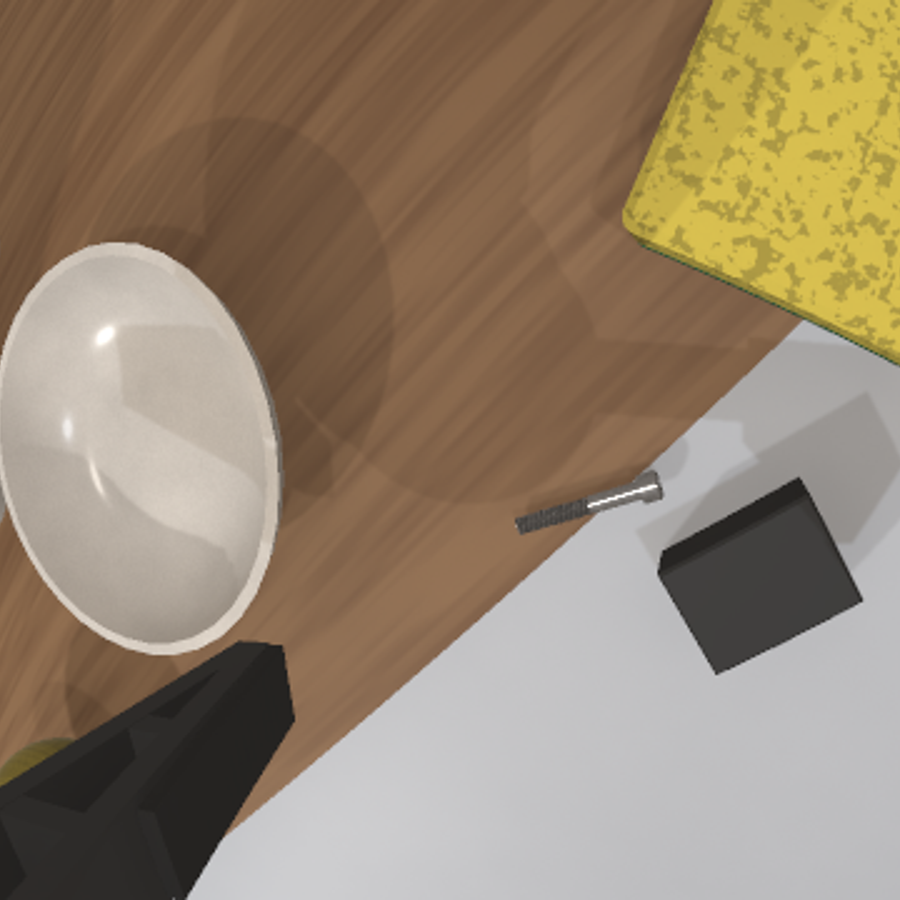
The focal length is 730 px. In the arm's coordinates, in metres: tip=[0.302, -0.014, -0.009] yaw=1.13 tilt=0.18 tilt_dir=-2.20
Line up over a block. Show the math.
Block: at (758, 578)
Where the gripper would land: (666, 563)
Gap right in the image ~ 0.018 m
Gap up in the image ~ 0.003 m
Image right, in the arm's axes = (cos(yaw), sin(yaw)) = (cos(1.13), sin(1.13)) = (0.427, 0.904)
Image up, in the arm's axes = (-sin(yaw), cos(yaw)) = (-0.904, 0.427)
Move = gap right * image right + gap up * image up = 0.018 * (0.427, 0.904) + 0.003 * (-0.904, 0.427) = (0.005, 0.018) m
New position = tip + move = (0.302, -0.014) + (0.005, 0.018) = (0.307, 0.004) m
Length of the move = sqrt(0.005**2 + 0.018**2) = 0.019 m
Lined up to begin with (within 0.02 m)? 0.019 < 0.02, so yes
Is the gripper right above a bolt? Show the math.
Bolt: at (593, 503)
Where the gripper would land: (666, 563)
Gap right in the image ~ -0.014 m
Gap up in the image ~ 0.014 m
Image right, in the arm's axes = (cos(yaw), sin(yaw)) = (cos(1.13), sin(1.13)) = (0.427, 0.904)
Image up, in the arm's axes = (-sin(yaw), cos(yaw)) = (-0.904, 0.427)
Move = gap right * image right + gap up * image up = -0.014 * (0.427, 0.904) + 0.014 * (-0.904, 0.427) = (-0.019, -0.007) m
New position = tip + move = (0.302, -0.014) + (-0.019, -0.007) = (0.283, -0.021) m
Length of the move = sqrt((-0.019)**2 + (-0.007)**2) = 0.02025 m
Lined up (within 0.02 m)? 0.02025 >= 0.02, so no
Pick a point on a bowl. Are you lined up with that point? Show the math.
Bowl: at (138, 448)
Where the gripper would land: (666, 563)
Gap right in the image ~ -0.136 m
Gap up in the image ~ 0.021 m
Image right, in the arm's axes = (cos(yaw), sin(yaw)) = (cos(1.13), sin(1.13)) = (0.427, 0.904)
Image up, in the arm's axes = (-sin(yaw), cos(yaw)) = (-0.904, 0.427)
Move = gap right * image right + gap up * image up = -0.136 * (0.427, 0.904) + 0.021 * (-0.904, 0.427) = (-0.077, -0.114) m
New position = tip + move = (0.302, -0.014) + (-0.077, -0.114) = (0.225, -0.128) m
Length of the move = sqrt((-0.077)**2 + (-0.114)**2) = 0.138 m
Lined up (within 0.02 m)? 0.138 >= 0.02, so no
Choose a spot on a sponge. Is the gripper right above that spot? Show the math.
Sponge: at (856, 158)
Where the gripper would land: (666, 563)
Gap right in the image ~ 0.032 m
Gap up in the image ~ 0.079 m
Image right, in the arm's axes = (cos(yaw), sin(yaw)) = (cos(1.13), sin(1.13)) = (0.427, 0.904)
Image up, in the arm's axes = (-sin(yaw), cos(yaw)) = (-0.904, 0.427)
Move = gap right * image right + gap up * image up = 0.032 * (0.427, 0.904) + 0.079 * (-0.904, 0.427) = (-0.058, 0.063) m
New position = tip + move = (0.302, -0.014) + (-0.058, 0.063) = (0.244, 0.049) m
Length of the move = sqrt((-0.058)**2 + 0.063**2) = 0.086 m
Lined up (within 0.02 m)? 0.086 >= 0.02, so no
